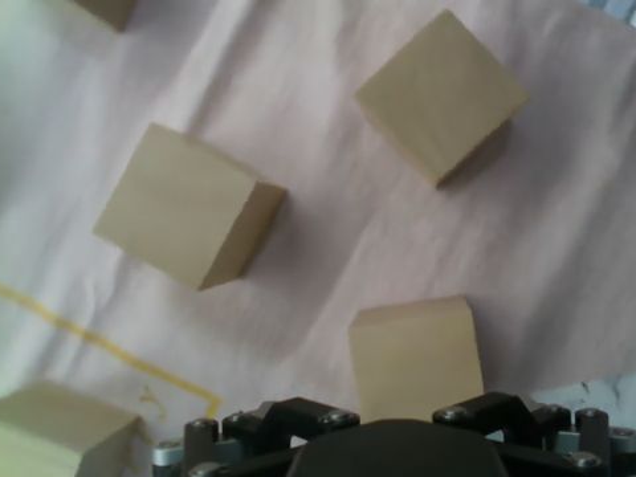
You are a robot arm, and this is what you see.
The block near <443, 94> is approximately sixty-one millimetres in width.
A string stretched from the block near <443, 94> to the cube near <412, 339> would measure one hundred sixteen millimetres.
